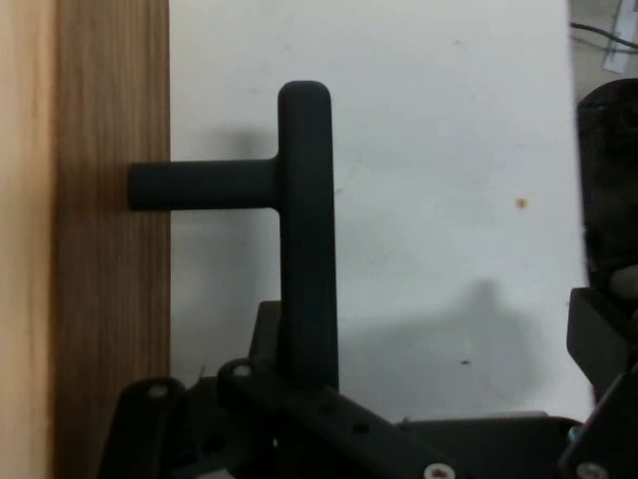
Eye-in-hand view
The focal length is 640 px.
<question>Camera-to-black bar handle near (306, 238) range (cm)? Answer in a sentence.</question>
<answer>In this image, the depth of the black bar handle near (306, 238) is roughly 15.1 cm.</answer>
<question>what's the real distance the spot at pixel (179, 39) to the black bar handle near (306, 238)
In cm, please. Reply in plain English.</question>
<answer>Straight-line distance, the spot at pixel (179, 39) to the black bar handle near (306, 238): 13.2 cm.</answer>
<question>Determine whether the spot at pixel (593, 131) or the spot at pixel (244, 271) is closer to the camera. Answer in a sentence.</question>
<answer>Of the spot at pixel (593, 131) and the spot at pixel (244, 271), the shallower in depth is the spot at pixel (244, 271).</answer>
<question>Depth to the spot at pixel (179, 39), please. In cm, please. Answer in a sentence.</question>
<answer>The depth of the spot at pixel (179, 39) is 24.7 cm.</answer>
